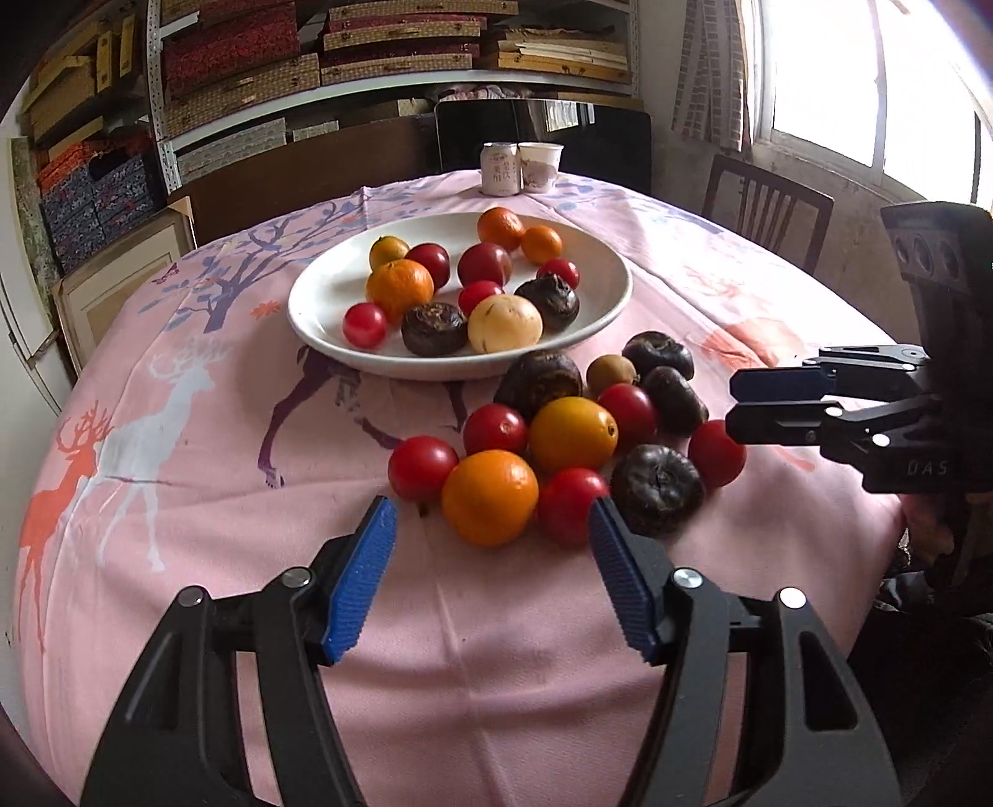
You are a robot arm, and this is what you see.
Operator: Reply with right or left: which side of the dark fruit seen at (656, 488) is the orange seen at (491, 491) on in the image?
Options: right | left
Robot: left
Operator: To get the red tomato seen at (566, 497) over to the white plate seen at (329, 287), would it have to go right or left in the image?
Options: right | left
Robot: left
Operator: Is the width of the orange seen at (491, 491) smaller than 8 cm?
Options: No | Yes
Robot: Yes
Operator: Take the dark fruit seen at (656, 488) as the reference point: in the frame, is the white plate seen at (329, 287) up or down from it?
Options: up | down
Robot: up
